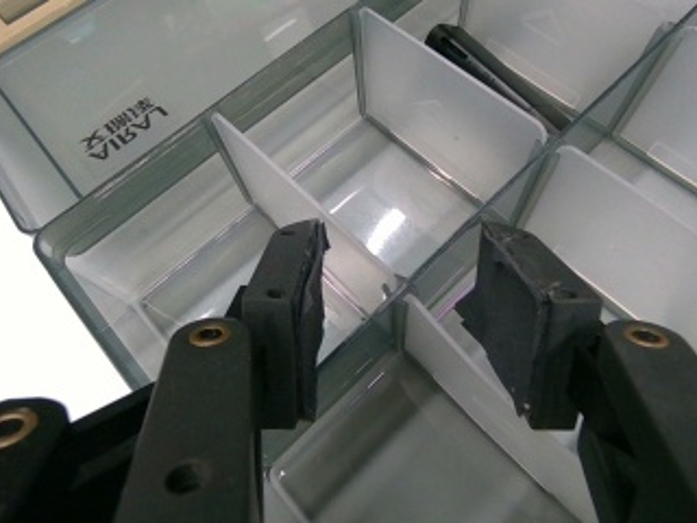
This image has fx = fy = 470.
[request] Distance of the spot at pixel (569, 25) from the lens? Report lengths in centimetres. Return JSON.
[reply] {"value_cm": 13.4}
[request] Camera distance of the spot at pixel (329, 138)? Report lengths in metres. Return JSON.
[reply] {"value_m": 0.158}
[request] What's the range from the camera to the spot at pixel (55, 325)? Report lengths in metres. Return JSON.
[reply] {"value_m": 0.142}
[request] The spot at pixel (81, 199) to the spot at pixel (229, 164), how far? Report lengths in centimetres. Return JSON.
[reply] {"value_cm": 3.7}
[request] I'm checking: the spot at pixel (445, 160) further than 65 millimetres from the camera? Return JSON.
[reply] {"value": true}
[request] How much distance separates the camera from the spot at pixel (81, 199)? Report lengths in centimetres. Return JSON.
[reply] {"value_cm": 10.7}
